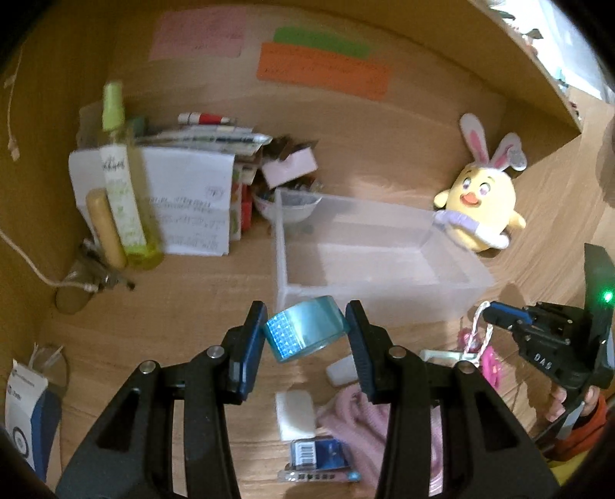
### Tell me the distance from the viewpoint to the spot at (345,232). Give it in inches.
about 13.5 inches

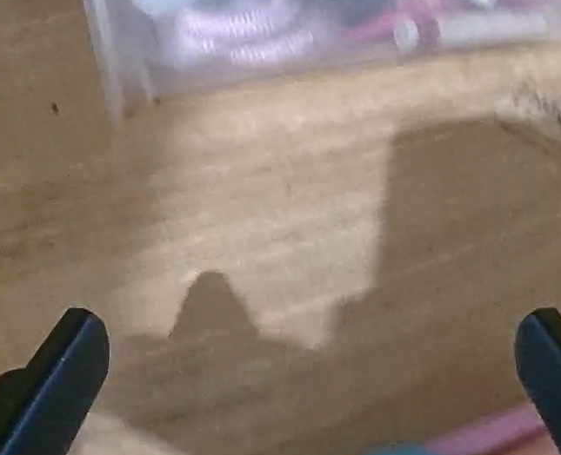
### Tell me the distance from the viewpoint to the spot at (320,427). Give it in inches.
about 5.6 inches

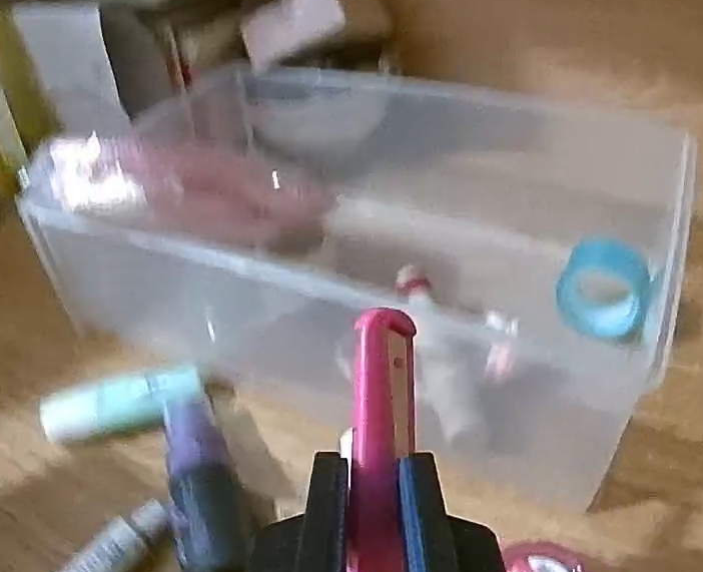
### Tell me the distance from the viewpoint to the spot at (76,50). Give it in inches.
about 13.2 inches

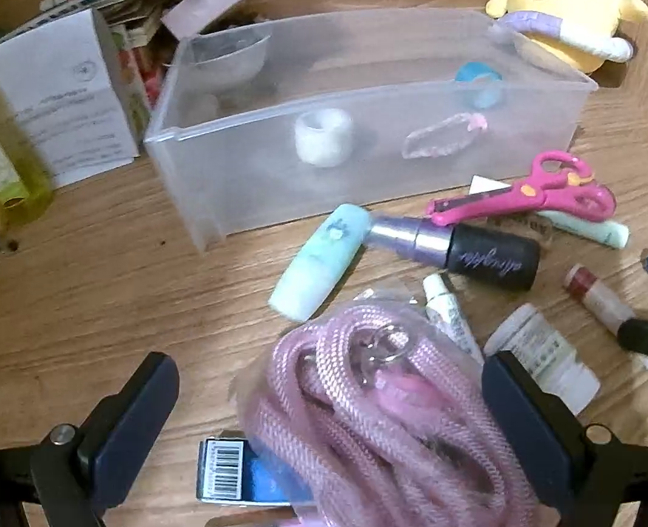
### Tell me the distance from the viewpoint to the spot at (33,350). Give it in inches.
about 6.7 inches

